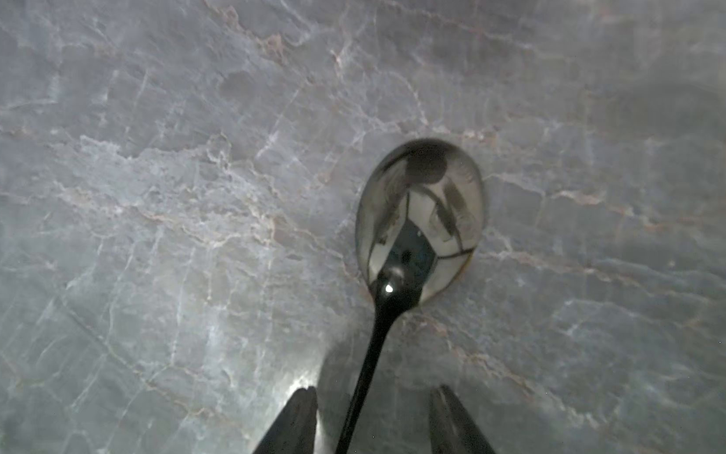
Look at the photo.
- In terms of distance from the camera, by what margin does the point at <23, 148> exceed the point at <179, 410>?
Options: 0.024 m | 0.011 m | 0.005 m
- 0.024 m
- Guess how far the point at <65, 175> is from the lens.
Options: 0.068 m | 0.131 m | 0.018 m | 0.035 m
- 0.131 m
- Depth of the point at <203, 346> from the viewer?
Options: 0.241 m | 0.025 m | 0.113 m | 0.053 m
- 0.113 m
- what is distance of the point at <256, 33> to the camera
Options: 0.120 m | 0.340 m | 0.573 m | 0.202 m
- 0.120 m
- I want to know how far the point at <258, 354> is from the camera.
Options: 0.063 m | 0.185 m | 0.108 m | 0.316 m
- 0.108 m
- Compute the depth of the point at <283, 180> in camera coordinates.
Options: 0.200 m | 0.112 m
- 0.112 m
